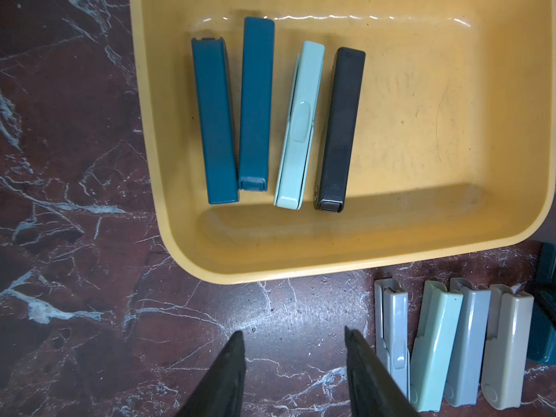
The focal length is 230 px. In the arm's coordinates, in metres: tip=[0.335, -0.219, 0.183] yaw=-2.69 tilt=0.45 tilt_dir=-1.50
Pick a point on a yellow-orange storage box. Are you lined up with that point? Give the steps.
Yellow-orange storage box: at (164, 216)
Going straight down, the gripper lands at: (275, 268)
Offset right in the image ~ -0.081 m
Offset up in the image ~ 0.042 m
Image right, in the arm's axes = (cos(yaw), sin(yaw)) = (cos(-2.69), sin(-2.69)) = (-0.900, -0.436)
Image up, in the arm's axes = (-sin(yaw), cos(yaw)) = (0.436, -0.900)
Move = offset right * image right + offset up * image up = -0.081 * (-0.900, -0.436) + 0.042 * (0.436, -0.900) = (0.091, -0.002) m
Goal = tip + move = (0.335, -0.219) + (0.091, -0.002) = (0.426, -0.221) m
Length of the move = sqrt(0.091**2 + (-0.002)**2) = 0.091 m
Lined up (within 0.02 m)? 0.091 >= 0.02, so no
